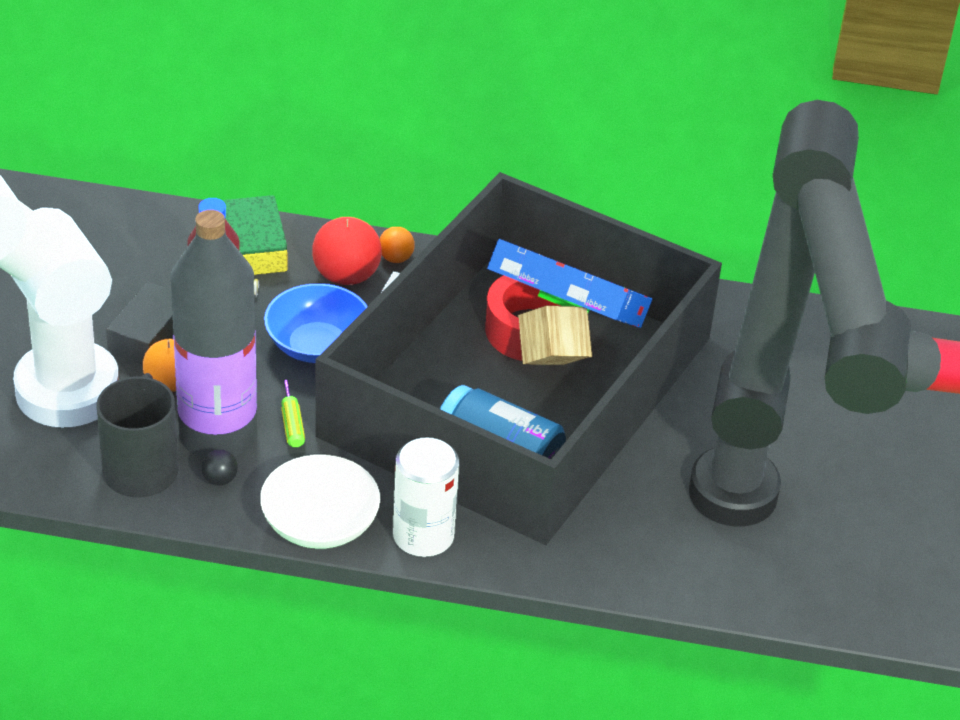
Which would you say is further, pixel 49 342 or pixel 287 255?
pixel 287 255

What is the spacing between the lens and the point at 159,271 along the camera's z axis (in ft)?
8.909

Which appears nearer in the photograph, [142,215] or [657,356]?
[657,356]

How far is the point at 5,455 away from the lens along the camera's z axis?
247.6 centimetres

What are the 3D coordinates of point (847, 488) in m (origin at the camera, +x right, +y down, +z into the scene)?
(0.413, 0.144, 2.508)

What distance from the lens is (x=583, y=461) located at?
242.0 centimetres

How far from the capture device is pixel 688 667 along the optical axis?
10.719 feet

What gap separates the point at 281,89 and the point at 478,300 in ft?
5.413

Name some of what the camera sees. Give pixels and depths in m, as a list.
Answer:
- cube (555, 335): 2.527 m

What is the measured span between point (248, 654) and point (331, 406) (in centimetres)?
87.0

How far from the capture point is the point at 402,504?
7.721 feet

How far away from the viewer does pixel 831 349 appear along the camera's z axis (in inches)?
82.94

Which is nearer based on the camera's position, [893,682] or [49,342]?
[49,342]

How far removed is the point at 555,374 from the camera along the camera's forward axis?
8.579 ft

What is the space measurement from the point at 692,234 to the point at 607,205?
166 millimetres

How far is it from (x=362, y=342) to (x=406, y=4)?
2085mm

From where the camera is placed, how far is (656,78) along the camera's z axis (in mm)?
4339

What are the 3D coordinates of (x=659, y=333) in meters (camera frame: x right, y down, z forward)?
(0.201, -0.030, 2.502)
